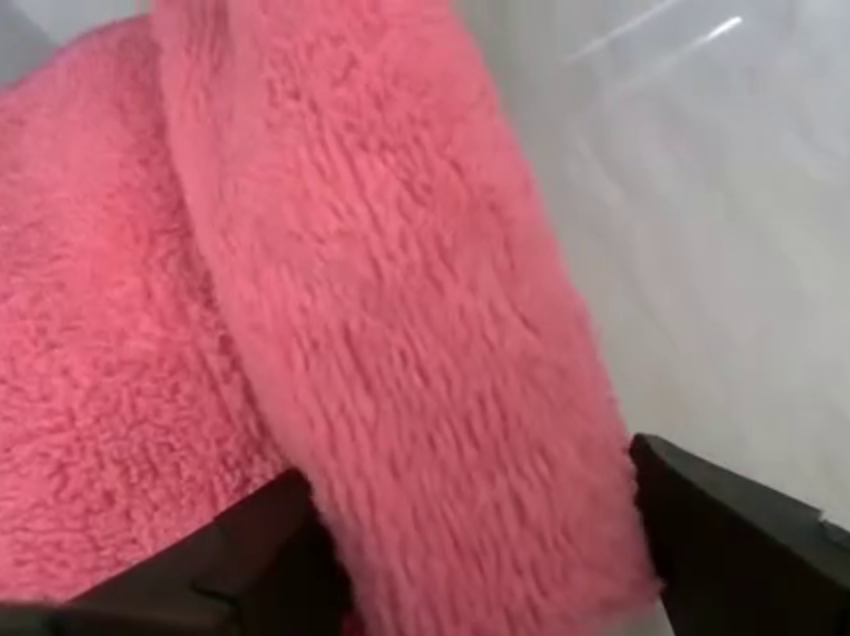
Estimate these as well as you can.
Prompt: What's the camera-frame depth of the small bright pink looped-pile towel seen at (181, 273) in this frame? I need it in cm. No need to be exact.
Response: Around 11 cm.

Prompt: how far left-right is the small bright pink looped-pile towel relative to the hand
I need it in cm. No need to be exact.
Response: Left: 6 cm.

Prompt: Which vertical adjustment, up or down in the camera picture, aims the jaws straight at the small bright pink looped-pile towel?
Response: Up.

